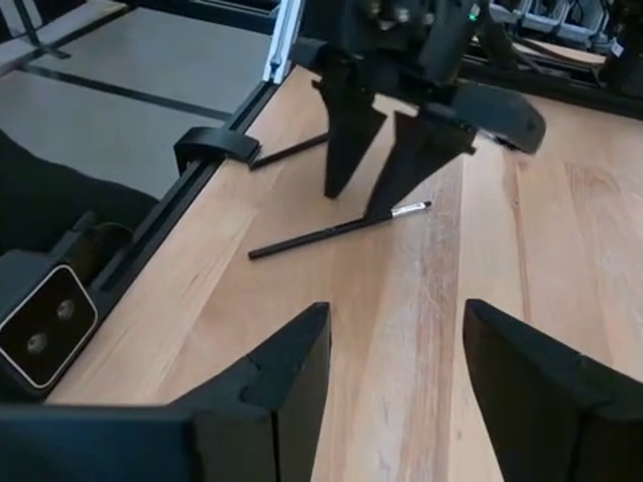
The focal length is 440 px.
Give me the depth of the black bracket at (217, 143). [meters] Roughly is fine. Answer: approximately 0.35m
Depth to the spot at pixel (131, 434), please. [meters] Roughly is fine. Answer: approximately 0.04m
Tell me the distance between the camera and the spot at pixel (622, 22). [meters] Roughly is fine. Answer: approximately 0.43m
For the spot at pixel (86, 38) and the spot at pixel (267, 269), how much farther from the camera is the first in meters? Roughly is fine. Answer: approximately 2.11m
The spot at pixel (574, 225) closer than the spot at pixel (0, 226)? Yes or no? Answer: yes
the spot at pixel (548, 162) further than 0.2m from cam
Yes or no? Answer: yes
In the actual world, the black bracket at (217, 143) is how far from the spot at pixel (622, 22) in meters? Roughly is fine. Answer: approximately 0.43m
